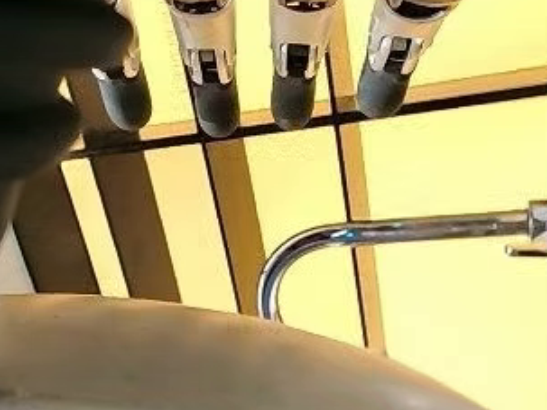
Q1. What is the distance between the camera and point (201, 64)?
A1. 16.0 centimeters

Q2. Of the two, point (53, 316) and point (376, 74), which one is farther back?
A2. Point (376, 74)

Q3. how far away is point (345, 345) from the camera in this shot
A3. 15.8 centimeters

